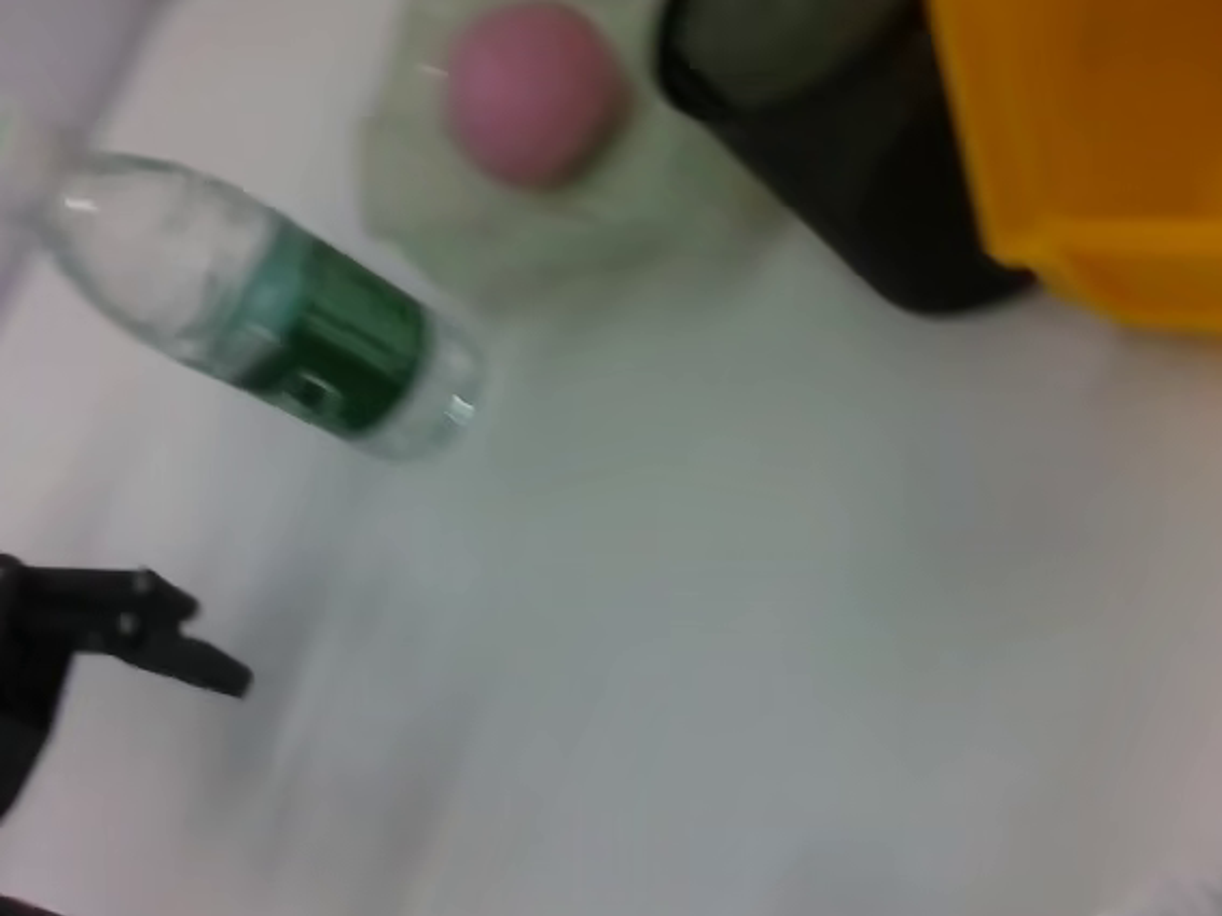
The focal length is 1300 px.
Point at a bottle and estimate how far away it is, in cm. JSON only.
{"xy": [281, 315], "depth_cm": 41.6}
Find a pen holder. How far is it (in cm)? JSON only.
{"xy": [841, 149], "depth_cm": 30.3}
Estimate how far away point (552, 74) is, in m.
0.44
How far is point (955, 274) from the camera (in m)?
0.35
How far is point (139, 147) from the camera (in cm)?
78.3
